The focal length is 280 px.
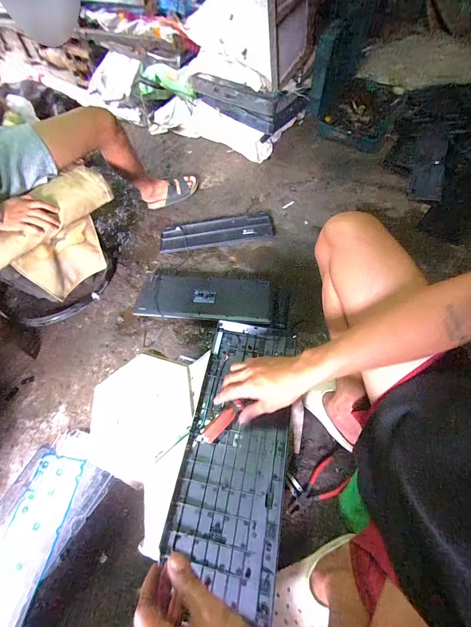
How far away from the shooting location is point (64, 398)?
0.805 m

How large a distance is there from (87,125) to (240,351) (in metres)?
0.806

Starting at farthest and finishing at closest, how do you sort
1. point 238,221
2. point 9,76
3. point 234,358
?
point 9,76 > point 238,221 > point 234,358

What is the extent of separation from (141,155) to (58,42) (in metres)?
0.867

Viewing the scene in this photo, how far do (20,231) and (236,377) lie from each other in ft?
2.104

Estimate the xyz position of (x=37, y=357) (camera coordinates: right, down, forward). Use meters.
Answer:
(-0.612, 0.137, 0.875)

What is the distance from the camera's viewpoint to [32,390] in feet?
2.701

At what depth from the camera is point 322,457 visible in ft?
2.237

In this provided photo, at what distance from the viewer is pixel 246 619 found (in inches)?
14.38

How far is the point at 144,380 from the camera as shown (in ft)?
1.849

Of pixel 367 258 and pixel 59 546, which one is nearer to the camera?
pixel 367 258

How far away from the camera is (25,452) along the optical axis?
722 millimetres

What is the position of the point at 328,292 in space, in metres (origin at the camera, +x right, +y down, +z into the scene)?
(0.172, -0.038, 0.524)

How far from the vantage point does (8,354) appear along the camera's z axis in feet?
2.792

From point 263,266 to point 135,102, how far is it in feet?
3.921

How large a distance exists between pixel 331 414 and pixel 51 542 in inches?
27.19

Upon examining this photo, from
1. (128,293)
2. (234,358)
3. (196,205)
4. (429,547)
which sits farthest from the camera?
(196,205)

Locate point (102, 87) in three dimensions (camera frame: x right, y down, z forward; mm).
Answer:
(-710, -1205, 1509)

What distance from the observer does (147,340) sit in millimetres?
899

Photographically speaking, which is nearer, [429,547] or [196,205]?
[429,547]

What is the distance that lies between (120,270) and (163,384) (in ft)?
2.148

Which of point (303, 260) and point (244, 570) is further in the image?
point (303, 260)

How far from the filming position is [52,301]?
3.006ft
